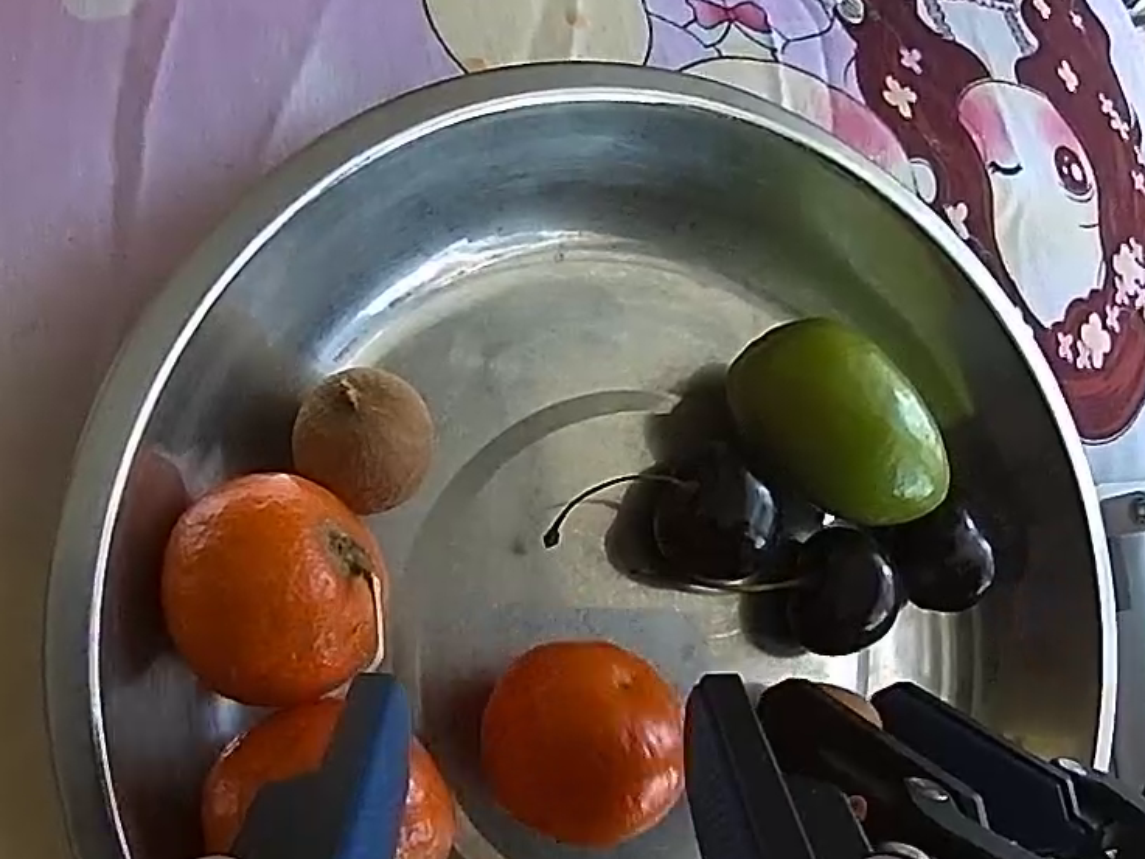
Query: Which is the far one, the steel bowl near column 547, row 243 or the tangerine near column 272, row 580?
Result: the steel bowl
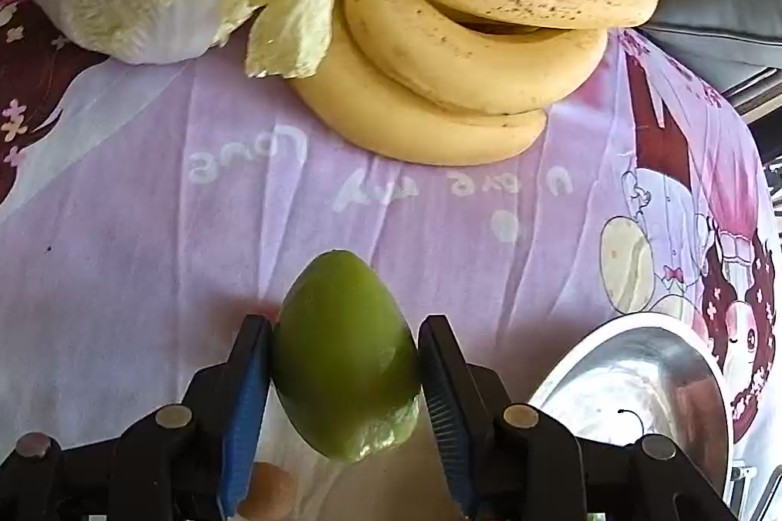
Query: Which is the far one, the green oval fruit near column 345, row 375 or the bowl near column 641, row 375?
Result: the bowl
